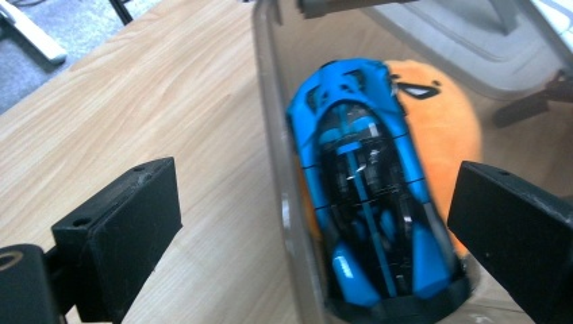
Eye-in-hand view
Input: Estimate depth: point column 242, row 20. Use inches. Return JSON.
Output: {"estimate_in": 14.5}
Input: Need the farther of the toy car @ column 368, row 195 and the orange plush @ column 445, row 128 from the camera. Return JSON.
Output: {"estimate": "orange plush"}
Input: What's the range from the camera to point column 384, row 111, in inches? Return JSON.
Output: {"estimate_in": 6.4}
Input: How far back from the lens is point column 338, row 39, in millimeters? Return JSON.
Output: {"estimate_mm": 342}
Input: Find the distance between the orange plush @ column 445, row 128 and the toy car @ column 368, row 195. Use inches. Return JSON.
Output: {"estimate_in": 3.7}
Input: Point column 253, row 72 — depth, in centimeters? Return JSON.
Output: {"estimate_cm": 33.1}
